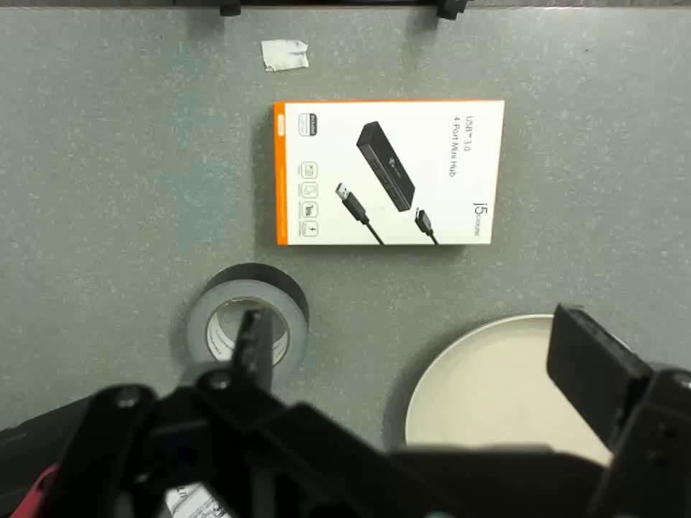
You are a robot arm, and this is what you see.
Point to the plate, then give the depth in centimetres. (Use "N/A" if it's out of view.)
x=484, y=395, 58.1 centimeters

Estimate how far from the lens the roll is. Answer in centimetres. (Use "N/A" if it's out of view.)
49.8 centimeters

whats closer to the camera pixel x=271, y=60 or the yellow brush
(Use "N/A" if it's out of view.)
N/A

Give me the range from the camera to pixel x=515, y=214. Answer in centimetres.
53.2 centimeters

Tell me the distance between the camera and pixel x=166, y=145. Answer in centimetres.
49.5 centimeters

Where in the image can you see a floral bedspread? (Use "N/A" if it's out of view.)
N/A

